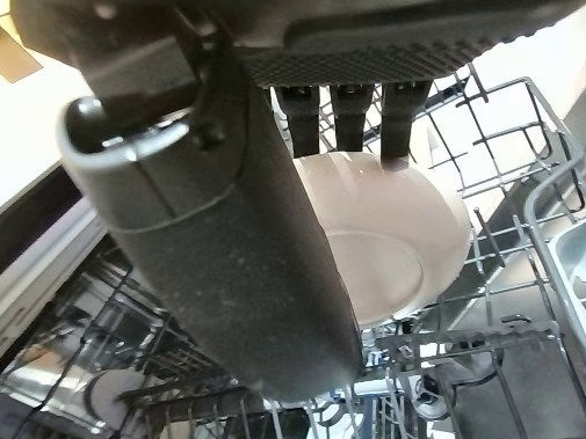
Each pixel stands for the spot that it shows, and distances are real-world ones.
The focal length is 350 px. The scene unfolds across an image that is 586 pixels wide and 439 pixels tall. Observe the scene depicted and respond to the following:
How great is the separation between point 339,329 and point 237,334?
2.7cm

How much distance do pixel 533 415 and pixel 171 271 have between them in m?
0.236

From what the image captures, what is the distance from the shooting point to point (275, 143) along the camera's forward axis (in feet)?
0.219

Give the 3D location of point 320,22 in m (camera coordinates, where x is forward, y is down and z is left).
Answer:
(0.054, -0.030, -0.004)

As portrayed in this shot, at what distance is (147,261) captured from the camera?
7.2 cm

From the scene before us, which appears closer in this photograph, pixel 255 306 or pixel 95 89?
pixel 95 89

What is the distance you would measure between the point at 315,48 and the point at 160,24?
2.4cm

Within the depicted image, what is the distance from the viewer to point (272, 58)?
0.215ft

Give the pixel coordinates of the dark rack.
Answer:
(498, 320)

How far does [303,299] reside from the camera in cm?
7.7

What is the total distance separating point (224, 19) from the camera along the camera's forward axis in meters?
0.053

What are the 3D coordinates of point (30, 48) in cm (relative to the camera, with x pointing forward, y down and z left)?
(5.9, -2.7, 4.1)

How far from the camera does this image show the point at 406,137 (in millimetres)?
139

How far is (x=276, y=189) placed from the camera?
0.066 metres

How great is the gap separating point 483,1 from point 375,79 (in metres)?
0.029

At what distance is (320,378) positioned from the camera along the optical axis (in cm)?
9.4

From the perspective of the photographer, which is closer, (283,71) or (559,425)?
(283,71)

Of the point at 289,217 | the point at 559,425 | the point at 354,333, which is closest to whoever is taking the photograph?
the point at 289,217
